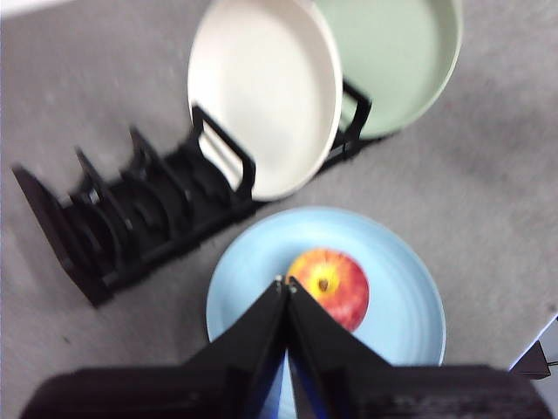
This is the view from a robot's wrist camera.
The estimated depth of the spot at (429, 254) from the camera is 40.4cm.
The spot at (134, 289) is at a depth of 36.6cm.
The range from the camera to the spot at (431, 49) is 41.3cm.
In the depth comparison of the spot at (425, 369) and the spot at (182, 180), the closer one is the spot at (425, 369).
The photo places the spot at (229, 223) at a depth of 40.2cm.
